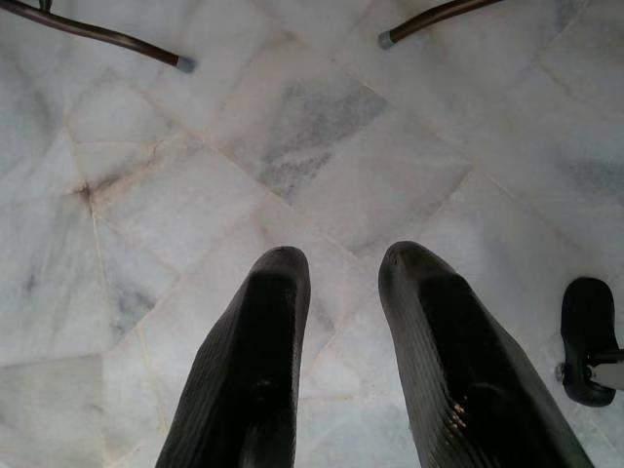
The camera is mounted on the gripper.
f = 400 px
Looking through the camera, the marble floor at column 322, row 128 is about 70.4cm away.
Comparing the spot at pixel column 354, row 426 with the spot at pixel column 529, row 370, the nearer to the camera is the spot at pixel column 529, row 370.
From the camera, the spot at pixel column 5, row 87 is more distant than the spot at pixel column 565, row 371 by 22.1cm.
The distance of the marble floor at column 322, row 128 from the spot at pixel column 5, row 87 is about 70.9cm.
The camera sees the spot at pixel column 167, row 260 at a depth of 74.0cm.
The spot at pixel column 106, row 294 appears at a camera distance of 75.9cm.
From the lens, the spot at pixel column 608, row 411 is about 61.1cm away.
